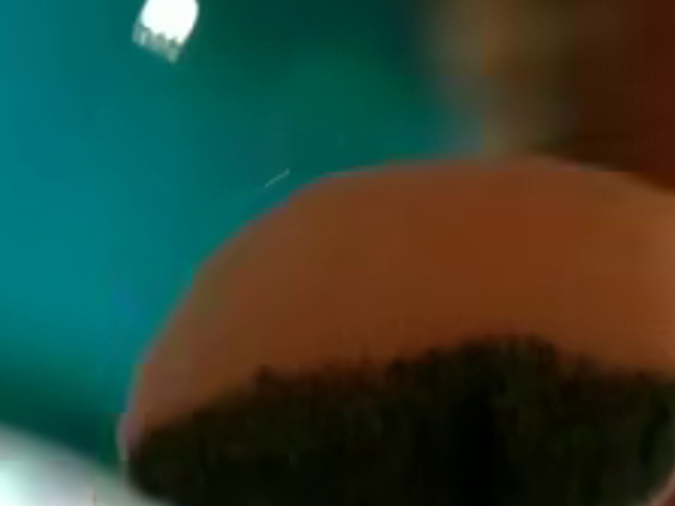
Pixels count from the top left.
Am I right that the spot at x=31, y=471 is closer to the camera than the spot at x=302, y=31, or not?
No
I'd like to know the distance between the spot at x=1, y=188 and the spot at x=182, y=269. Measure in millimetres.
About 38 millimeters
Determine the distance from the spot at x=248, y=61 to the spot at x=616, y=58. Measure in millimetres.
About 73 millimeters
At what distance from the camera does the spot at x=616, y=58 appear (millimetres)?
About 191 millimeters
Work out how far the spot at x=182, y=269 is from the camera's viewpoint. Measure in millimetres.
About 207 millimeters
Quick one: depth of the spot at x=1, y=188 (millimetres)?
About 200 millimeters
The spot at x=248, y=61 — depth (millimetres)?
About 191 millimeters
